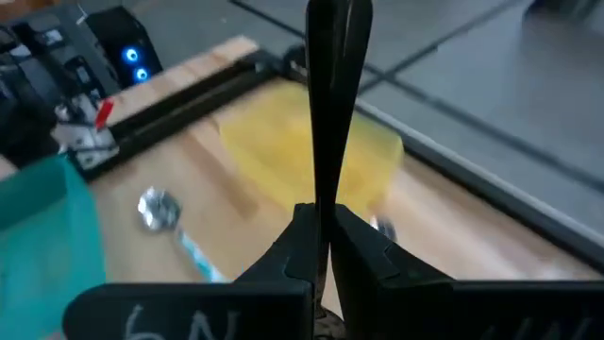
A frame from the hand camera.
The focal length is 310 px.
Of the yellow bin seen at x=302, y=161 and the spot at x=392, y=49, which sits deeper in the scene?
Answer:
the spot at x=392, y=49
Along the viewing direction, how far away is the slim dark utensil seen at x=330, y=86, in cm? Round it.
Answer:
7 cm
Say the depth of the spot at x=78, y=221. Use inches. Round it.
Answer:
13 in
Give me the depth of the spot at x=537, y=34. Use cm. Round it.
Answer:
204 cm
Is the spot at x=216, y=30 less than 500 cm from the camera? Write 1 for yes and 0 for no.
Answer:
1
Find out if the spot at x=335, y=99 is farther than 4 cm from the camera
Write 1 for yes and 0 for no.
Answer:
1
